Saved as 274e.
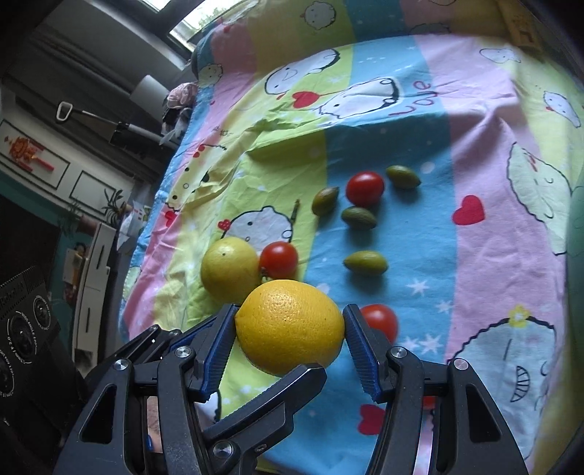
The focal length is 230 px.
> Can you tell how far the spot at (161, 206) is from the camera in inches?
~15.6 inches
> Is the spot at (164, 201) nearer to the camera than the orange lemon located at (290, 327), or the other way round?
The orange lemon located at (290, 327)
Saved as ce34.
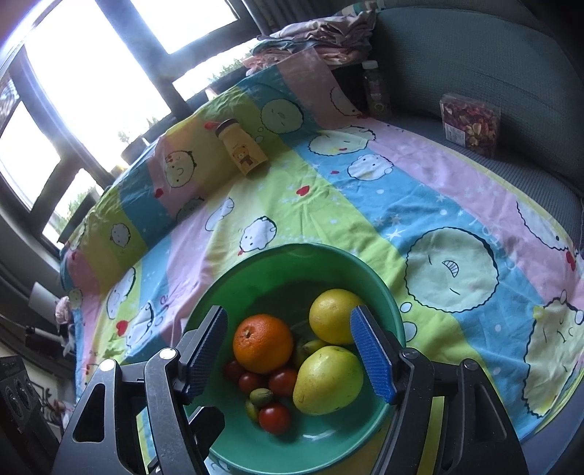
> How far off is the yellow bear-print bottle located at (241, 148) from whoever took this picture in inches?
~17.9 inches
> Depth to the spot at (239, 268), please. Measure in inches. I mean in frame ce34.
~9.2 inches
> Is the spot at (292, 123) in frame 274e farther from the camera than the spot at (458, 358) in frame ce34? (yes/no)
Yes
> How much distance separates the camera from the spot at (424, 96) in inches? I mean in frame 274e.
~6.7 inches
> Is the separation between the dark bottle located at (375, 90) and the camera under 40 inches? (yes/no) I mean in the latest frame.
Yes
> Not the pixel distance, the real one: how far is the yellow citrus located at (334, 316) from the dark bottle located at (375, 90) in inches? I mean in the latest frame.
~21.6 inches
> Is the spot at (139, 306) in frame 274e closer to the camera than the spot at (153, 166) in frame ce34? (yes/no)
Yes
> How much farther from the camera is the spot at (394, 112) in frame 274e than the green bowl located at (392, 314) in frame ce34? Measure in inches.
1.2 inches
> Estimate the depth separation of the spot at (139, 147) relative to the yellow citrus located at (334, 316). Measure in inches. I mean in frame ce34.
~32.6 inches
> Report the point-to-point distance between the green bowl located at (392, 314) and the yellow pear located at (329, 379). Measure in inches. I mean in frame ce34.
~2.6 inches
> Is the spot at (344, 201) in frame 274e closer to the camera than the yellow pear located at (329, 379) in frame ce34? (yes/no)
No
